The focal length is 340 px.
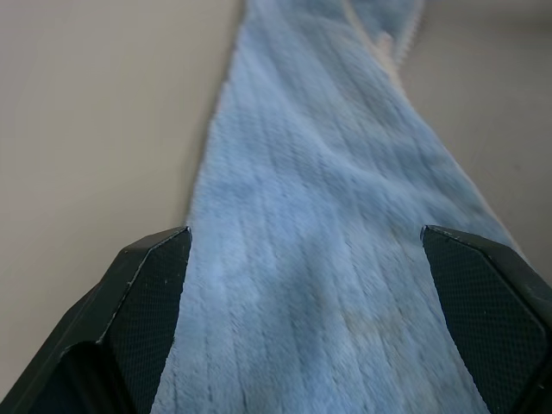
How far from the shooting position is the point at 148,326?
0.233 feet

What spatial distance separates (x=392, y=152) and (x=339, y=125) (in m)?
0.03

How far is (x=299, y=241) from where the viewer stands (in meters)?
0.14

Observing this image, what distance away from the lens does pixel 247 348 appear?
0.382 ft

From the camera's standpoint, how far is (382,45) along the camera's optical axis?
0.692ft

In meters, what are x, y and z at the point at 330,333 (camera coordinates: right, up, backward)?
(0.019, -0.044, -0.120)

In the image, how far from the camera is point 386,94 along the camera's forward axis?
6.87 inches

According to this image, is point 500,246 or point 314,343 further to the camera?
point 314,343

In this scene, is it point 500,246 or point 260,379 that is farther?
point 260,379

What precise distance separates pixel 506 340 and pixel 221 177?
0.12m

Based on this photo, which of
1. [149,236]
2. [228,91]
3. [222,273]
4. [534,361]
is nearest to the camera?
[534,361]

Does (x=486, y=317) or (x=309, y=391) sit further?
(x=309, y=391)

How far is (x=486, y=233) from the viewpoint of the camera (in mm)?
138

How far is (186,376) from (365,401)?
5.9 centimetres

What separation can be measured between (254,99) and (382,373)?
136 millimetres

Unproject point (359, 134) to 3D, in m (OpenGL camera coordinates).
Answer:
(0.040, 0.036, -0.164)

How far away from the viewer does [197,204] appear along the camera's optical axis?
14.6 cm

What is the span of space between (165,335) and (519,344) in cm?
7.3

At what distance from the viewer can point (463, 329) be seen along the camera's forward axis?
3.13 inches

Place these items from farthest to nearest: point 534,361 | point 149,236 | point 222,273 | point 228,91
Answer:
point 228,91 > point 222,273 > point 149,236 > point 534,361

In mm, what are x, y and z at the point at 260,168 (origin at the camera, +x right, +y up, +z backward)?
(-7, 18, -152)

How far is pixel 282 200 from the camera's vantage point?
0.477ft

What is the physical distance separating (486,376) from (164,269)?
0.07 metres
